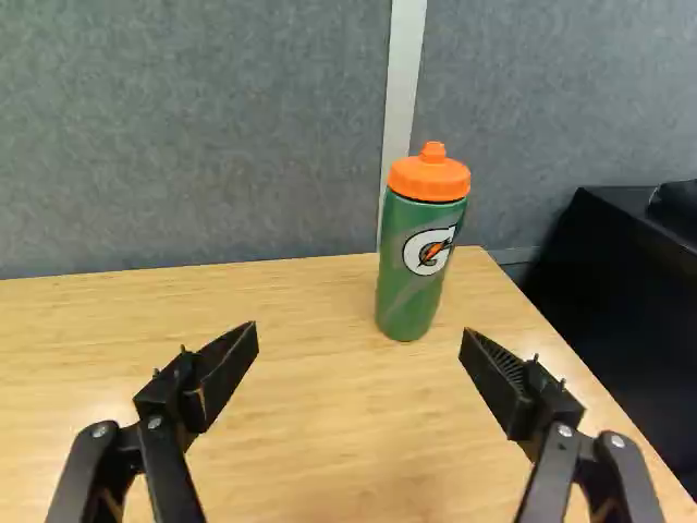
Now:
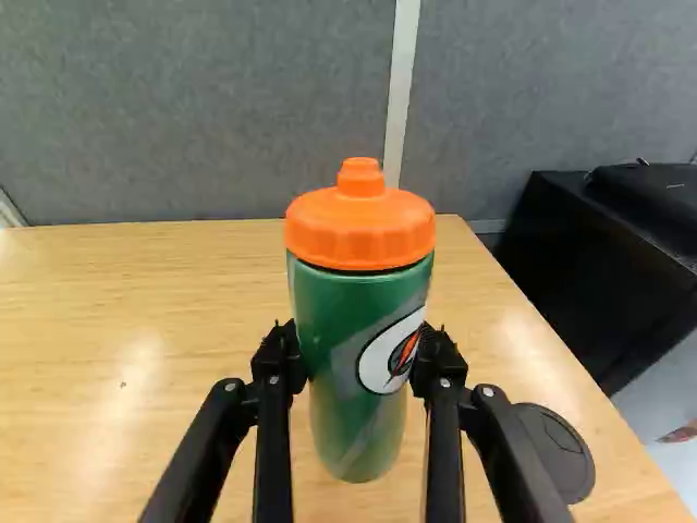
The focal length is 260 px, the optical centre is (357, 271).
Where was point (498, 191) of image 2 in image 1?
[530, 212]
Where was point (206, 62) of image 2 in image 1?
[106, 44]
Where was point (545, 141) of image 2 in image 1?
[594, 147]
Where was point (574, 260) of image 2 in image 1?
[652, 315]
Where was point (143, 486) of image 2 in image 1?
out of view
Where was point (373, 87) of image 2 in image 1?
[364, 76]
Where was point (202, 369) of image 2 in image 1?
out of view
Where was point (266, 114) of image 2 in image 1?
[207, 119]
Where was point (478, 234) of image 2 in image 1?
[503, 265]
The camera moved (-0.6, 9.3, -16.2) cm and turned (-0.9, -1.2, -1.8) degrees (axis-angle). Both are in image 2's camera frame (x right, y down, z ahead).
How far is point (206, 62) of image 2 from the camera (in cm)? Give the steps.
Match in image 1: (106, 44)
Lens distortion: too large to triangulate
Estimated depth ~ 43.7 cm
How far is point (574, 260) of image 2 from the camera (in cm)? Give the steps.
Match in image 1: (652, 315)
Lens distortion: too large to triangulate
Estimated depth ~ 51.5 cm
